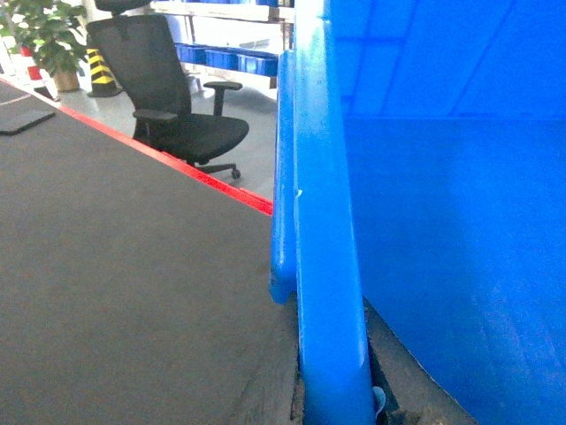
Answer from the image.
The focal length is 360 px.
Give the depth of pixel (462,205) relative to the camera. 11.1 inches
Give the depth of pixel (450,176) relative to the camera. 11.6 inches
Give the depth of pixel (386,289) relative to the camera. 9.8 inches
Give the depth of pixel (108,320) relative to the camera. 17.2 inches
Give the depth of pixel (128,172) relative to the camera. 30.5 inches
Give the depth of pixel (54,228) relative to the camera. 23.5 inches
